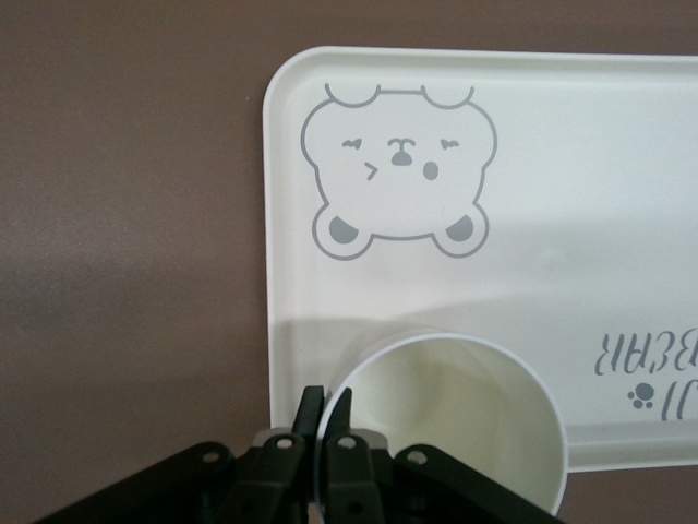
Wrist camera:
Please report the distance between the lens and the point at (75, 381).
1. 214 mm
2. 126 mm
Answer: 1.
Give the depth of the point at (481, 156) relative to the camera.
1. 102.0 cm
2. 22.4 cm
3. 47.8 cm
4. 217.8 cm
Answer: 2.
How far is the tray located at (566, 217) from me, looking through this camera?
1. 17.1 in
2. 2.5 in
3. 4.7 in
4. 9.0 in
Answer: 4.
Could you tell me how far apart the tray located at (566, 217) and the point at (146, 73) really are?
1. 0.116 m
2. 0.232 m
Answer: 2.
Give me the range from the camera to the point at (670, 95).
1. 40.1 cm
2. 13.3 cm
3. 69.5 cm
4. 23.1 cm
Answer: 4.
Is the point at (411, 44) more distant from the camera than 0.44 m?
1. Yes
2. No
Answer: 2.
